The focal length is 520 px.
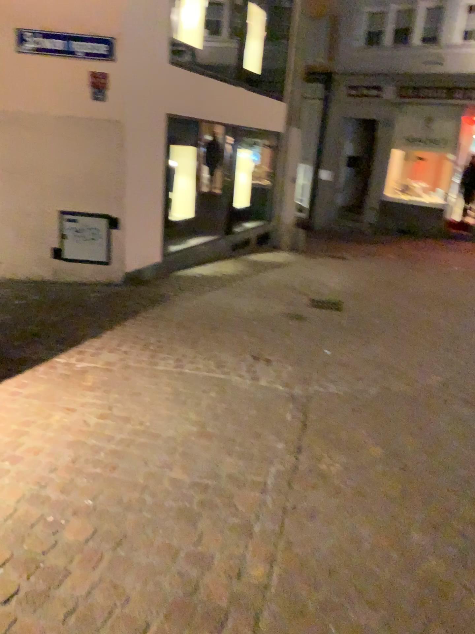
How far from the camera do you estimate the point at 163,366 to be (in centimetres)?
364

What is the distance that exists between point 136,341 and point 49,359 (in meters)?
0.70

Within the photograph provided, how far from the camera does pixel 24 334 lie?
4.05 metres

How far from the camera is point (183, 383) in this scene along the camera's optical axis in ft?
11.1

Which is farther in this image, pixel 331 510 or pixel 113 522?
pixel 331 510

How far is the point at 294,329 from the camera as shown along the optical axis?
485 centimetres

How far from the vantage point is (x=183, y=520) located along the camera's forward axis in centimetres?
202

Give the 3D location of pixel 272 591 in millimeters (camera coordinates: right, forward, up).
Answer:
(116, 1709, -917)

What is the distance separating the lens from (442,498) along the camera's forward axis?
7.52ft

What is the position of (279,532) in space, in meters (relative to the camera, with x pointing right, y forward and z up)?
(0.17, 2.02, -0.85)

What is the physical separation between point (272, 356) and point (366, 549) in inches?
86.8

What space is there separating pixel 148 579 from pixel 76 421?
121 centimetres

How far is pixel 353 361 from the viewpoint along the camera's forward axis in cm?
410

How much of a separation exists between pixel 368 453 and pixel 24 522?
1632 millimetres

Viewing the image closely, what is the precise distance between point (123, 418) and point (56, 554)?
1.07 metres

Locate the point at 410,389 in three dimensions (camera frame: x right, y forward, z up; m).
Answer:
(1.19, 3.59, -0.54)

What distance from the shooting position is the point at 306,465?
2521mm

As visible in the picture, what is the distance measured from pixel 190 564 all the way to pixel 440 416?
1956 millimetres

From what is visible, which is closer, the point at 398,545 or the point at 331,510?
the point at 398,545

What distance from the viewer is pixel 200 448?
8.45 feet
